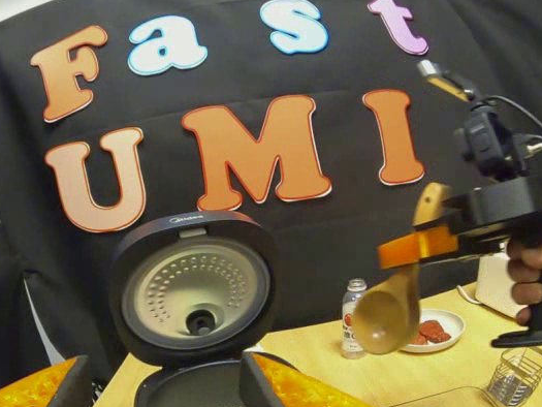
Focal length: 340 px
The spot at pixel column 208, row 321 and the spot at pixel column 368, row 8: which of them is farther from the lens? Use a full sentence.
Between the spot at pixel column 208, row 321 and the spot at pixel column 368, row 8, the greater distance from the camera belongs to the spot at pixel column 368, row 8.
which one is more distant the spot at pixel column 212, row 229 or the spot at pixel column 30, row 284
Use a full sentence.
Checking the spot at pixel column 212, row 229 against the spot at pixel column 30, row 284, the farther from the camera turns out to be the spot at pixel column 30, row 284.
What's the 3D distance the spot at pixel column 212, row 229 to the spot at pixel column 208, row 321? Use a full sentence.
Going straight from the spot at pixel column 212, row 229 to the spot at pixel column 208, row 321 covers 0.168 m.
Tell me the distance from the camera to the spot at pixel column 394, row 80. Use a full sentence.
The spot at pixel column 394, row 80 has a depth from the camera of 0.867 m.
Estimate how far from the lens the spot at pixel column 136, row 92 is. Use a full sentence.
The camera sees the spot at pixel column 136, row 92 at a depth of 0.842 m.
i need the depth for the spot at pixel column 139, row 209
Use a full sentence.
The scene depth at the spot at pixel column 139, row 209 is 0.872 m.
